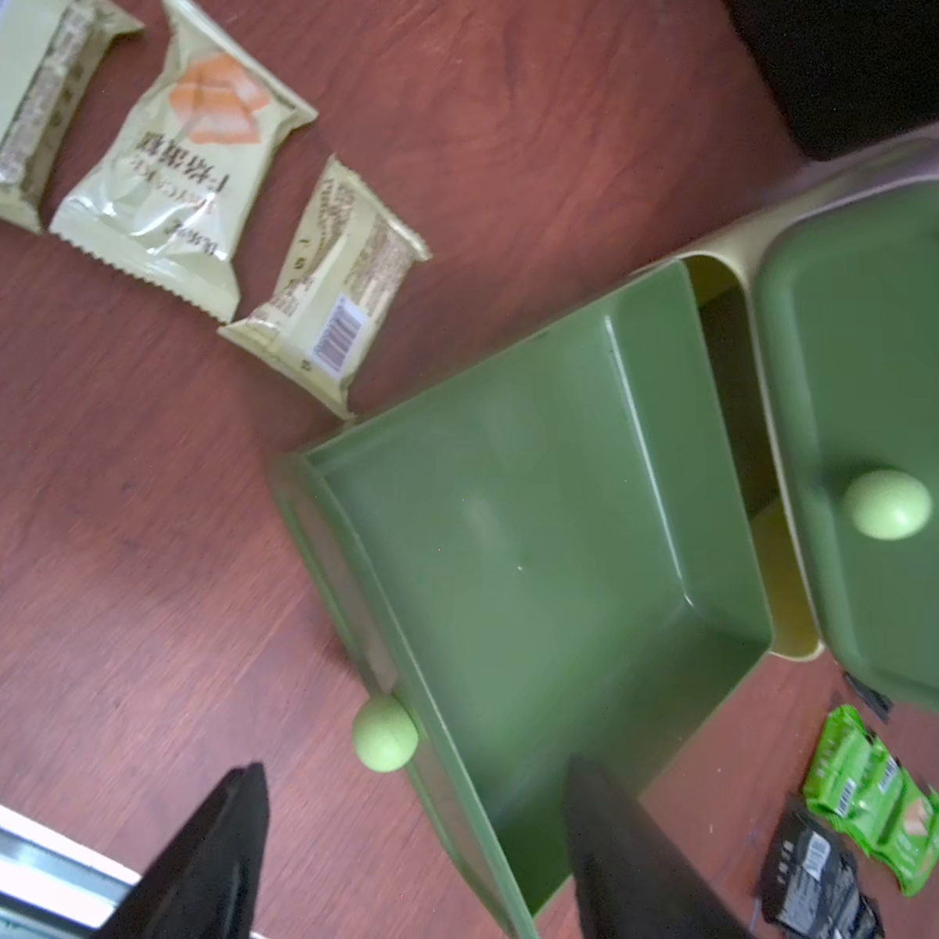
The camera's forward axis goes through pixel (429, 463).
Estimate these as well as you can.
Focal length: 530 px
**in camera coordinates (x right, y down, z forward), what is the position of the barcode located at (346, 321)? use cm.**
[-2.8, -5.3, 19.4]

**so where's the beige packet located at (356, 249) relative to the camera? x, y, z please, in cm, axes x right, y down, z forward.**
[-2.5, -7.9, 19.5]

